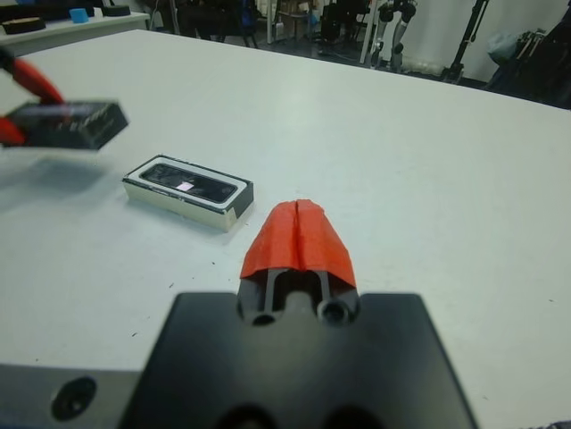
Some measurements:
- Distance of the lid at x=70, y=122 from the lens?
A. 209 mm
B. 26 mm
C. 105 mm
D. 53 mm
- A
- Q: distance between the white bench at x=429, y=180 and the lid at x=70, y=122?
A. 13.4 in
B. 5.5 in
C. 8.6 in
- A
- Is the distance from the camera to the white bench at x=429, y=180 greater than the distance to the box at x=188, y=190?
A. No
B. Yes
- B
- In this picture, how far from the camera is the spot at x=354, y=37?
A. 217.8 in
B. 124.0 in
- B
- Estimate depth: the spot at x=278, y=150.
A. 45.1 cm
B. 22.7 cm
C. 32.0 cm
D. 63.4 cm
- C
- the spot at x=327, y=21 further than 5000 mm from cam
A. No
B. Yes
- A
